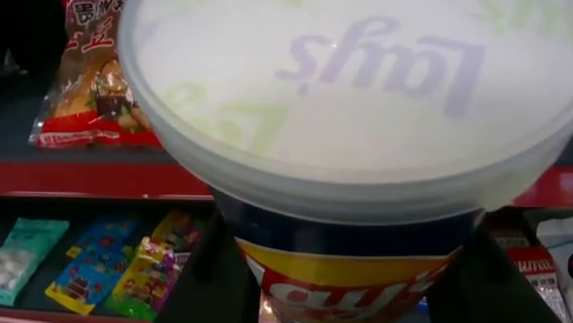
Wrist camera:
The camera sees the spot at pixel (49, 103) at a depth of 48.9 centimeters.
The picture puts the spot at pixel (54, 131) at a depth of 47.4 centimeters.
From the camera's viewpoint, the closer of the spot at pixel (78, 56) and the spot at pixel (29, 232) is the spot at pixel (78, 56).
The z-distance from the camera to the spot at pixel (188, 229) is 86.2 centimeters.
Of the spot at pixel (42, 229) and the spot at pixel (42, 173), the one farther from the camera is the spot at pixel (42, 229).
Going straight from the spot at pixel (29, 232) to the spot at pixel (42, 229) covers 3.0 centimeters.
